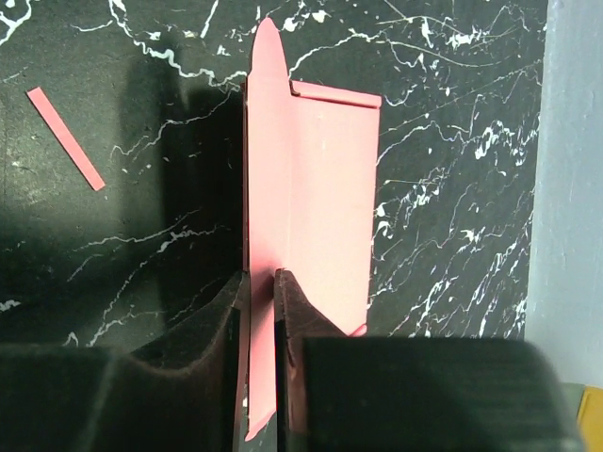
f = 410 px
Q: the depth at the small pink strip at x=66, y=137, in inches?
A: 5 inches.
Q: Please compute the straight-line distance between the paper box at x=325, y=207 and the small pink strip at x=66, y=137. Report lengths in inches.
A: 4 inches.
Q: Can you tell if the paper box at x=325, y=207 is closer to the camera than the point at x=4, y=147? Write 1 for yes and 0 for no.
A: 0
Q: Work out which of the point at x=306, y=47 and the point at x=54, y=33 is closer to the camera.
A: The point at x=54, y=33.
